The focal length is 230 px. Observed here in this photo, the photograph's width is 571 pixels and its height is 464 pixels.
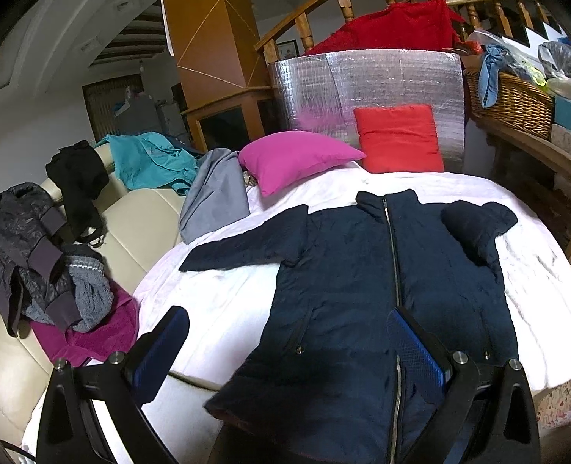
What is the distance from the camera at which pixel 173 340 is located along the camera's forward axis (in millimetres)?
86

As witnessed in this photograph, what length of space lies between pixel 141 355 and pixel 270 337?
13.06 inches

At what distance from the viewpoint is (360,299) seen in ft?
1.25

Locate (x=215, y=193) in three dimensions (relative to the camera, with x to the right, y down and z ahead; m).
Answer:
(-0.258, -0.142, 0.827)

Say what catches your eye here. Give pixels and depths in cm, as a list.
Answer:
- white bed (217, 295): 49.4 cm
- outstretched sleeve (245, 246): 55.3 cm

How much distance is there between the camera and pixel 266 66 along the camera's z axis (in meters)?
1.12

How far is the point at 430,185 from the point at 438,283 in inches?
20.37

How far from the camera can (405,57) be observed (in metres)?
0.78

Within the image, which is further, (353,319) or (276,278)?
(276,278)

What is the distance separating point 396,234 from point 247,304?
14.70 inches

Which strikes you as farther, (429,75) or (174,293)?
(429,75)

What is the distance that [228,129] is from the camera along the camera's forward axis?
1110mm

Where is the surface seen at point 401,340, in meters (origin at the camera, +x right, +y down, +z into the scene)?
(0.053, 0.049, 0.087)

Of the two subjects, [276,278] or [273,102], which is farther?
[273,102]

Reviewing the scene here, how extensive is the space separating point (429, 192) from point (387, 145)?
37.0cm

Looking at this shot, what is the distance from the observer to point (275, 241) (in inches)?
20.05

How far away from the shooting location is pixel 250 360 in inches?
13.06

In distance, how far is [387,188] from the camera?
2.459ft
